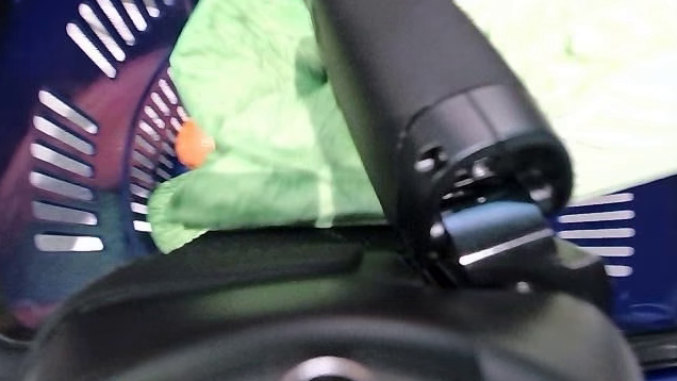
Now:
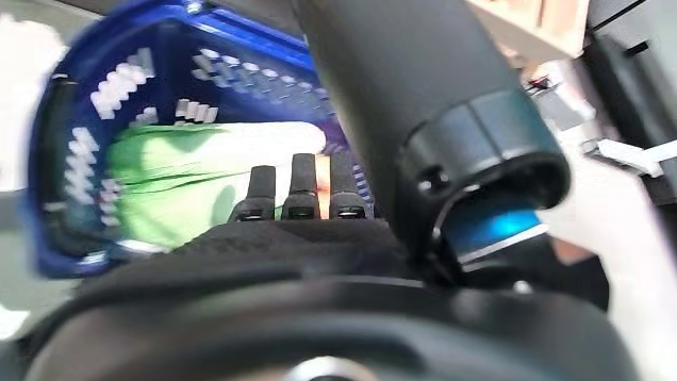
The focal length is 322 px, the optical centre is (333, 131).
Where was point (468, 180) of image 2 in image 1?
on the gripper
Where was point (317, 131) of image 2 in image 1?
hidden
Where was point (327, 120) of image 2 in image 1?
hidden
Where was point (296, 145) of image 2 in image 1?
hidden
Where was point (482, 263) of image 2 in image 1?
on the gripper
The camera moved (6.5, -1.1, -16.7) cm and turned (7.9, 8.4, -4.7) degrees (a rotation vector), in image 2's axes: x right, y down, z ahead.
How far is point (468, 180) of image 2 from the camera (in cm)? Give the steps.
Match in image 1: it moves with the camera, so can't triangulate
Depth by eye ~ 5.0 cm
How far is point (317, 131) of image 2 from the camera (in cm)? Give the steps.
Match in image 1: hidden, so can't triangulate
Depth by eye ~ 52.4 cm
